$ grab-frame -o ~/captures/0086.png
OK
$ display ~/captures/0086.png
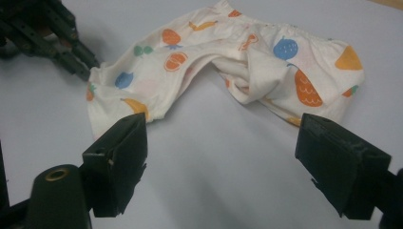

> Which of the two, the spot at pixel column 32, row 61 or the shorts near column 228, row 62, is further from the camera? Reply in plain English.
Farther: the spot at pixel column 32, row 61
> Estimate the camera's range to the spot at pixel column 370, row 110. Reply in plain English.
It's 19.2 cm away.
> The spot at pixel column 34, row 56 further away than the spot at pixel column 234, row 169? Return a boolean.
True
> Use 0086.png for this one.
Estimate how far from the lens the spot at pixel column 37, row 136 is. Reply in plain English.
Somewhere near 21.3 cm.
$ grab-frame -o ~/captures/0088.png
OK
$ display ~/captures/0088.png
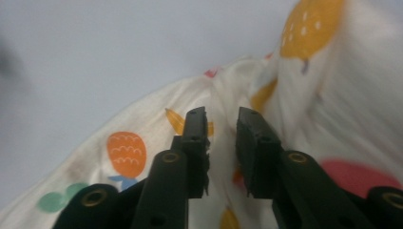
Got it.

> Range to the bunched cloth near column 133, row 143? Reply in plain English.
I'd estimate 13.9 cm.
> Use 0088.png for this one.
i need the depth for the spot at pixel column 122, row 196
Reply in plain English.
The depth is 6.1 cm.
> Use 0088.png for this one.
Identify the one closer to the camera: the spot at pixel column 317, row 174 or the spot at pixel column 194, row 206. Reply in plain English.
The spot at pixel column 317, row 174 is closer.
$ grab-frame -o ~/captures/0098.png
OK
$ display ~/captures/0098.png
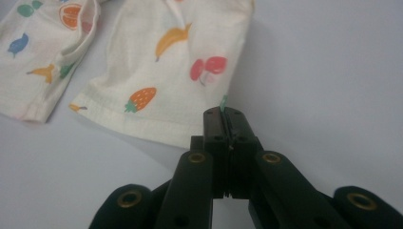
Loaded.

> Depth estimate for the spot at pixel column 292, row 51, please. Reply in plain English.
18.2 cm or so.
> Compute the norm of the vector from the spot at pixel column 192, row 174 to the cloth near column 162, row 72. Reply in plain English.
My estimate is 13.1 cm.
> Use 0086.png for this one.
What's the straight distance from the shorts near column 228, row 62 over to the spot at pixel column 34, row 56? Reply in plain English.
About 21.8 cm.
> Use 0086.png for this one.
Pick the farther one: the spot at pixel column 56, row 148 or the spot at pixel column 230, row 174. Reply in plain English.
The spot at pixel column 56, row 148.
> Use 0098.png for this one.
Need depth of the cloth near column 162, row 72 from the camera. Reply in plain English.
Close to 18.1 cm.
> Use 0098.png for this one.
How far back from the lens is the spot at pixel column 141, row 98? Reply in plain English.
I'd say 17.4 cm.
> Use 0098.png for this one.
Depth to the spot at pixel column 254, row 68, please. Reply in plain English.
Estimated at 17.9 cm.
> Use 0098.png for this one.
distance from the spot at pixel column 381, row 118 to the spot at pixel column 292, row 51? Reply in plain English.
Roughly 8.4 cm in a straight line.
